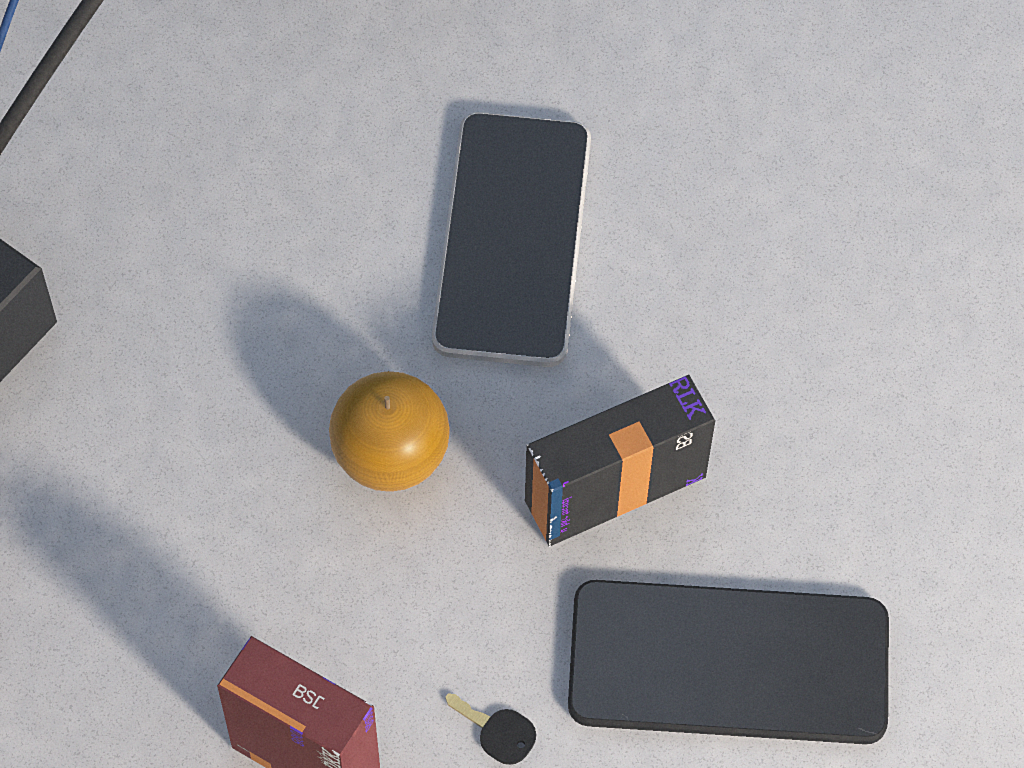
the phone at (729, 662) distance from viewpoint: 1.40m.
the box at (294, 714) depth value: 1.30m.
the phone at (729, 662)–the key at (499, 731) distance: 0.12m.
